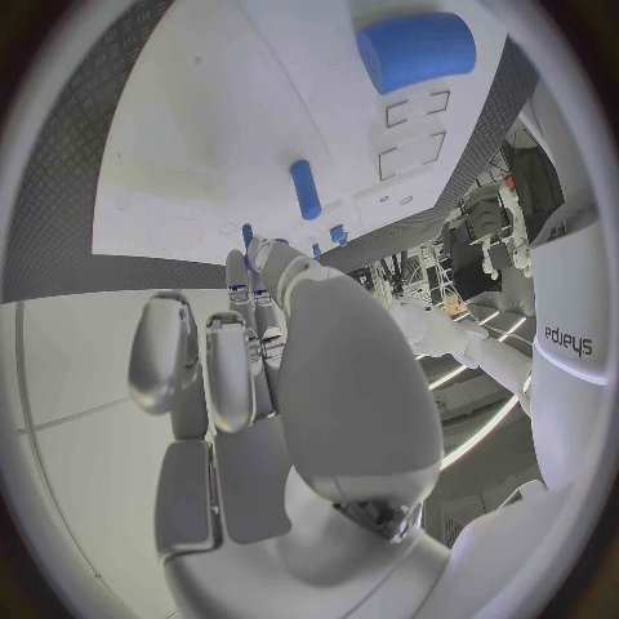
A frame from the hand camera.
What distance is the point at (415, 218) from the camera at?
Somewhere near 32 cm.
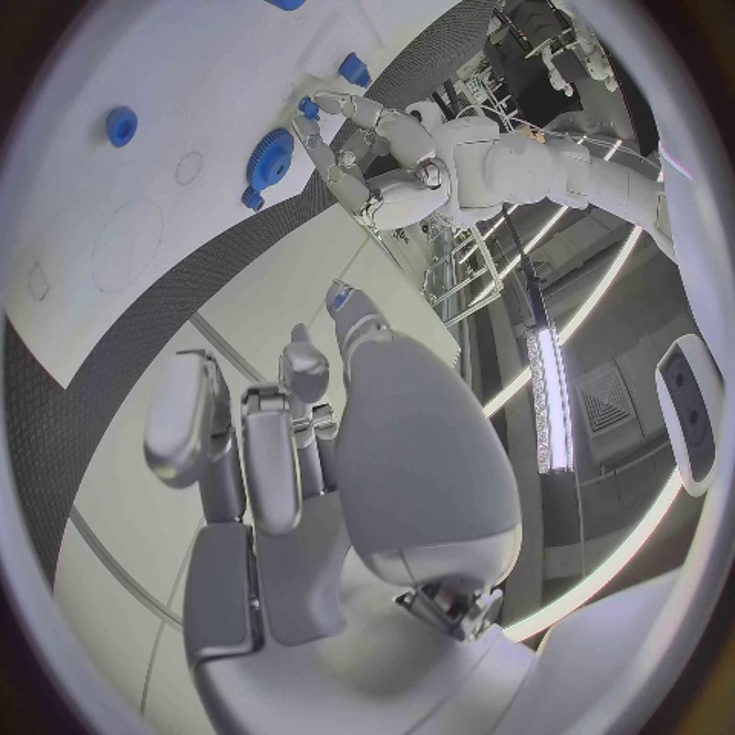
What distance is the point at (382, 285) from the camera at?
Somewhere near 101 cm.
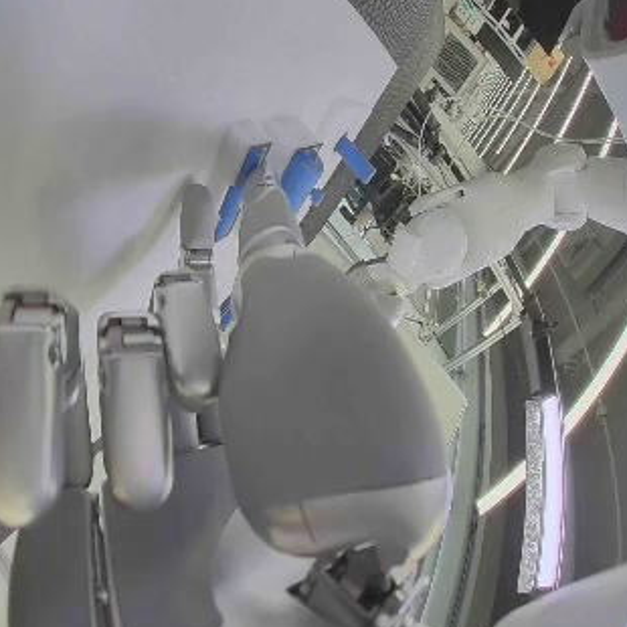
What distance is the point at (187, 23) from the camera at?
Somewhere near 5 cm.
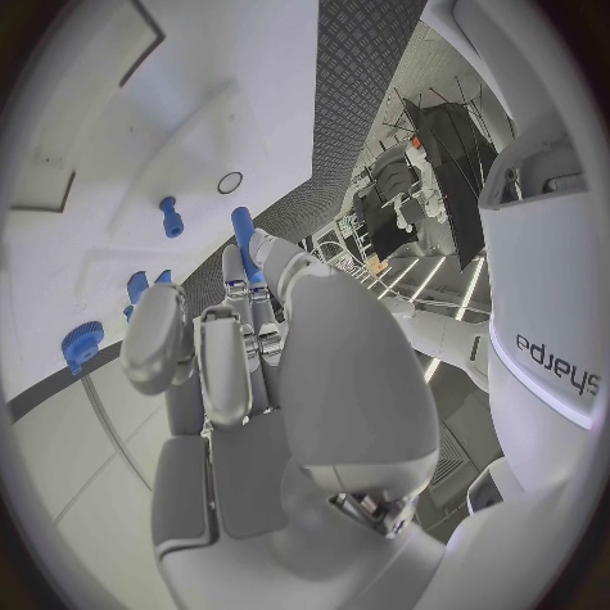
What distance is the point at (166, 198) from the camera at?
Somewhere near 8 cm.
